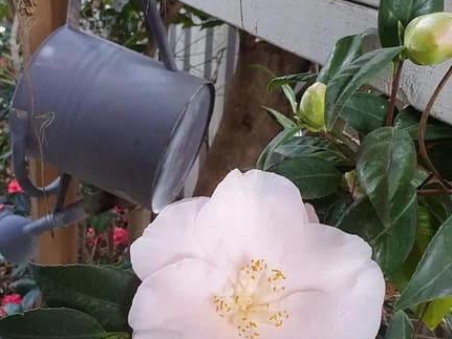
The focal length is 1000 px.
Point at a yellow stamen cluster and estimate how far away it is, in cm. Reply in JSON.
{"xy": [253, 299], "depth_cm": 42.4}
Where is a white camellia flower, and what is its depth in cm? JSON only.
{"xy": [253, 311], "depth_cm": 42.6}
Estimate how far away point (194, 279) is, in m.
0.419
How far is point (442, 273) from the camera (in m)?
0.403
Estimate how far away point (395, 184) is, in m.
0.431
